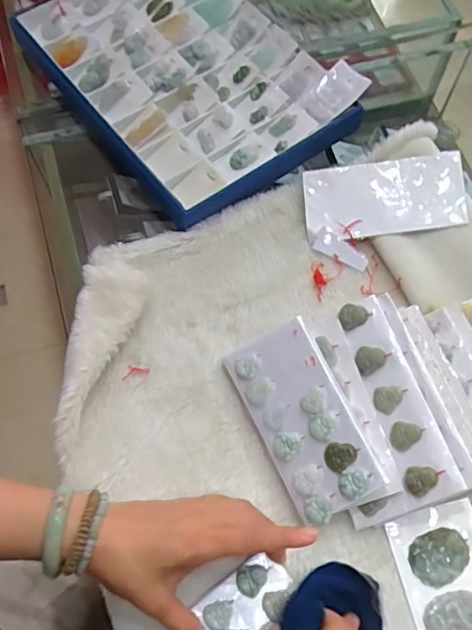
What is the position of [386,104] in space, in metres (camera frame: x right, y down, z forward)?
(0.213, -0.293, 0.782)

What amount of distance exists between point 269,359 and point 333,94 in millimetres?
305

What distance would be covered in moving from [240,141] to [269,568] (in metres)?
0.410

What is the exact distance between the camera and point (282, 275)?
0.529 meters

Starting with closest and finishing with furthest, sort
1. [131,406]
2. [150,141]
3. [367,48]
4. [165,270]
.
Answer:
[131,406], [165,270], [150,141], [367,48]

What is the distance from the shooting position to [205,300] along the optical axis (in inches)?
20.17

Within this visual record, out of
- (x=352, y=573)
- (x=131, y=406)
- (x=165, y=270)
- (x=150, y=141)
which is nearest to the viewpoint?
(x=352, y=573)

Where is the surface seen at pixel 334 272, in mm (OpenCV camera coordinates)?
(97, -40, 530)

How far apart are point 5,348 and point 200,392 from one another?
3.470 ft

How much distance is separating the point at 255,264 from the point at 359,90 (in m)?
0.223

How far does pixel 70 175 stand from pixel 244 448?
489 mm

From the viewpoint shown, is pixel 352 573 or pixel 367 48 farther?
pixel 367 48

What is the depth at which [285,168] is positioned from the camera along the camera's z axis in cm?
57.3

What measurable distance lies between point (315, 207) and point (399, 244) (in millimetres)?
90

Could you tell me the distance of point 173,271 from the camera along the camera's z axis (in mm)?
525

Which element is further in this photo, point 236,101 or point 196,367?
point 236,101

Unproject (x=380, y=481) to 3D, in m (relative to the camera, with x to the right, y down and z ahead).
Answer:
(0.113, 0.130, 0.409)

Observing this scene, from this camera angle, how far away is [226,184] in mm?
545

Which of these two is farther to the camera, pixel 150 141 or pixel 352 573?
pixel 150 141

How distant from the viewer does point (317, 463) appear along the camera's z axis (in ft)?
1.402

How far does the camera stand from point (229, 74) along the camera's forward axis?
62.2 centimetres

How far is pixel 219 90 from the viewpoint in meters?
0.607

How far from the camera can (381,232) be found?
534 mm
